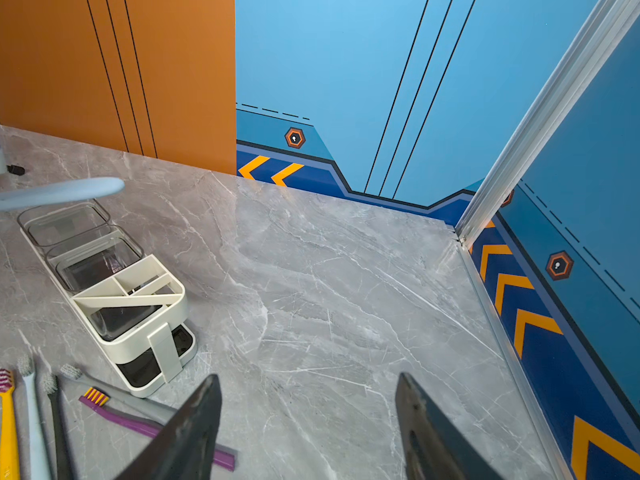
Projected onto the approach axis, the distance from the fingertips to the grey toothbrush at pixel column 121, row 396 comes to 12.8 centimeters.
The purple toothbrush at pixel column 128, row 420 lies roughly 29.4 centimeters from the fingertips.
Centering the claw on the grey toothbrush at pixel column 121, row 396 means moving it 20.9 centimeters to the left and 19.5 centimeters down.
